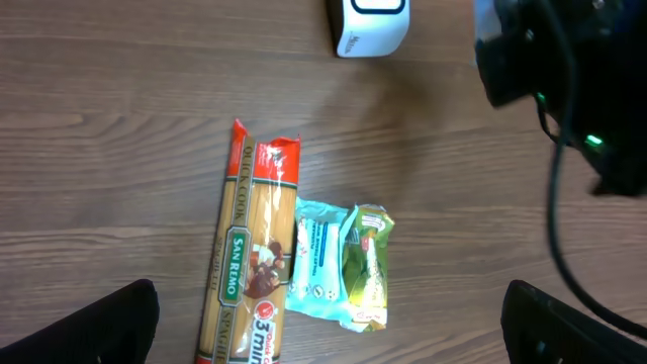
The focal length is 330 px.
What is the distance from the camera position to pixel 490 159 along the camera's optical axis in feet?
1.587

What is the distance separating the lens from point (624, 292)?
507 millimetres

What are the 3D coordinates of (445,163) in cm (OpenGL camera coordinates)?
(16.9, 2.7, -46.2)

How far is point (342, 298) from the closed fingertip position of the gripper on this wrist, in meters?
0.274

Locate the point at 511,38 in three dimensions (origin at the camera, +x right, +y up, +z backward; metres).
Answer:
(0.134, 0.104, -0.235)

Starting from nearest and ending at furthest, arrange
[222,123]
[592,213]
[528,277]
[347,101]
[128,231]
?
[128,231] < [222,123] < [347,101] < [528,277] < [592,213]

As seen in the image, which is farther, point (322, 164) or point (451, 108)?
point (451, 108)

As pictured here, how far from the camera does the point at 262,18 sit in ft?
1.397

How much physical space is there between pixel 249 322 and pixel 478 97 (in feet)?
1.453

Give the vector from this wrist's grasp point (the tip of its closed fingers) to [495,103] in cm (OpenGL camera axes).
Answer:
(14.5, 10.1, -18.0)

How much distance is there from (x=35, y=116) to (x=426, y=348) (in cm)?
51.8

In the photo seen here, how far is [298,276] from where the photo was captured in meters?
0.349

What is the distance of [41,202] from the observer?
1.085 feet

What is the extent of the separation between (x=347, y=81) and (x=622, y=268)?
523 mm

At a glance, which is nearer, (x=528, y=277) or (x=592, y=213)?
(x=528, y=277)

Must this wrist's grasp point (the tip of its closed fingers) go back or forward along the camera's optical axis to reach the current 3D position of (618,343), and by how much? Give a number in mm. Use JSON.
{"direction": "back", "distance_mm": 34}

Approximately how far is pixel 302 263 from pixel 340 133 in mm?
173

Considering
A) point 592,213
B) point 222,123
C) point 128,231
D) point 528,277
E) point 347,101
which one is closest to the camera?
point 128,231

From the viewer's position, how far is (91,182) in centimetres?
34.5

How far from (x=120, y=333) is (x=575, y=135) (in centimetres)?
23.4

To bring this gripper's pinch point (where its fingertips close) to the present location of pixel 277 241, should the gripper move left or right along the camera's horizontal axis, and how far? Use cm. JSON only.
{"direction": "left", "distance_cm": 5.0}

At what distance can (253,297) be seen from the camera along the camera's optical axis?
333 mm

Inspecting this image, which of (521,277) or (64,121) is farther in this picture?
(521,277)

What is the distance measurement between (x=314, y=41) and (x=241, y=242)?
0.279 meters

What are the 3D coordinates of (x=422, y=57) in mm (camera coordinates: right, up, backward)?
(143, 185, -481)

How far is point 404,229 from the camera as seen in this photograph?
0.431m

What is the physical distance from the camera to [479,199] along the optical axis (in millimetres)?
467
